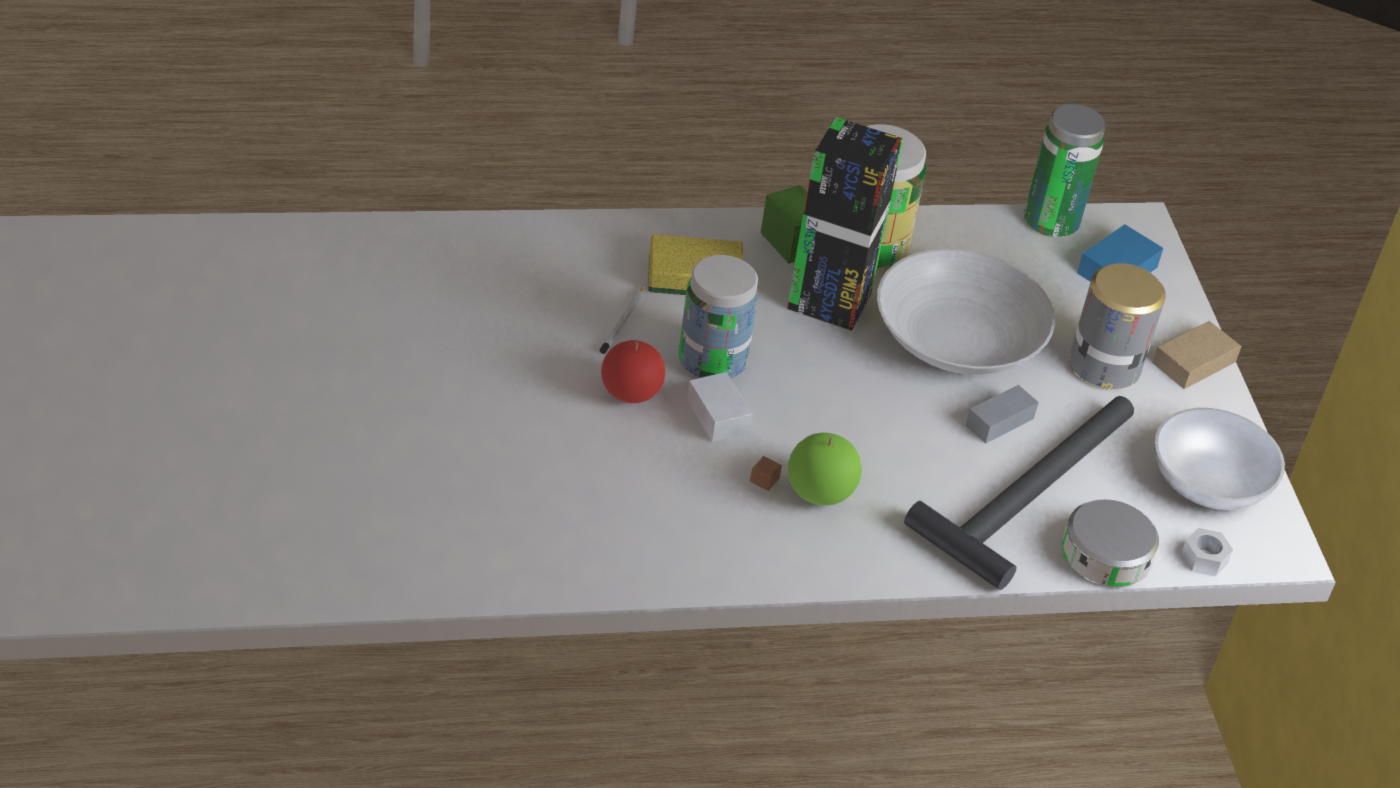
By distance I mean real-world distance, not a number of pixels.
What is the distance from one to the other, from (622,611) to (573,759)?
1.025 meters

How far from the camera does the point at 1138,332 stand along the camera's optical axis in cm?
223.4

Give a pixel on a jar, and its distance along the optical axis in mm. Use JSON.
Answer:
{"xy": [718, 316], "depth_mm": 2174}

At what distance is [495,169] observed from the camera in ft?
12.678

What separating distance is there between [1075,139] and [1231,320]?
1.504 meters

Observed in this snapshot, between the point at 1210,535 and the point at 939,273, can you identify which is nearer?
the point at 1210,535

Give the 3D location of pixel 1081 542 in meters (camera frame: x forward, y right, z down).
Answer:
(2.084, 0.348, 0.135)

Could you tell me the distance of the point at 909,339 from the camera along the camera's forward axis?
2301mm

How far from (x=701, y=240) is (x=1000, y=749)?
3.443ft

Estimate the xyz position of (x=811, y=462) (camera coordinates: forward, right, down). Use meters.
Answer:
(2.092, 0.102, 0.063)

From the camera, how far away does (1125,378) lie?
89.65 inches

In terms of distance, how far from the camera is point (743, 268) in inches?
86.37

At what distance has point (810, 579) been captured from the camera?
206.4cm

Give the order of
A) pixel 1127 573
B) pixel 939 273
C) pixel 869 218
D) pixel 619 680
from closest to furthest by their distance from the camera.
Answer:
pixel 1127 573
pixel 869 218
pixel 939 273
pixel 619 680

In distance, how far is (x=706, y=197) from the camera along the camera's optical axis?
12.693 ft

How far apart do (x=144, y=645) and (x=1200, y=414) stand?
3.344 feet

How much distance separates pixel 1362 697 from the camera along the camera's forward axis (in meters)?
2.716

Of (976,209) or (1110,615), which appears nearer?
(976,209)

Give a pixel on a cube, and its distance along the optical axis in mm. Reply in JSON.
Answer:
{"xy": [765, 473], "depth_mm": 2126}
